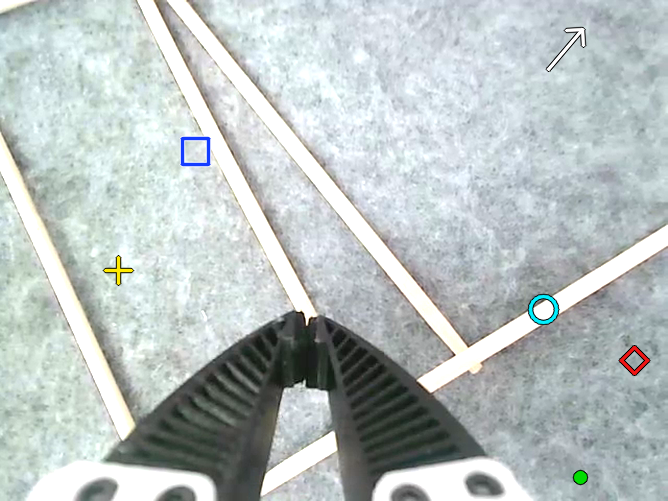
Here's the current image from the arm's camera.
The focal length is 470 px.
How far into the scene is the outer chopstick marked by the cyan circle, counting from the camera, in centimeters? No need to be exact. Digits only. 15
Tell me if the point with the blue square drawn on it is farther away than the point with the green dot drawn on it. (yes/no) Yes
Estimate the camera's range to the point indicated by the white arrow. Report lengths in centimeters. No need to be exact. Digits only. 16
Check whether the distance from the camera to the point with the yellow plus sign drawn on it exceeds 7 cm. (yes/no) Yes
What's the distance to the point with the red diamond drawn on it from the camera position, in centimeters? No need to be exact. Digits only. 15
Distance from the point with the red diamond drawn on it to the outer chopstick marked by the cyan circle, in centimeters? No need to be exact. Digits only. 3
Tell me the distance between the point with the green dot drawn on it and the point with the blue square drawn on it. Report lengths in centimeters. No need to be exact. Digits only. 17
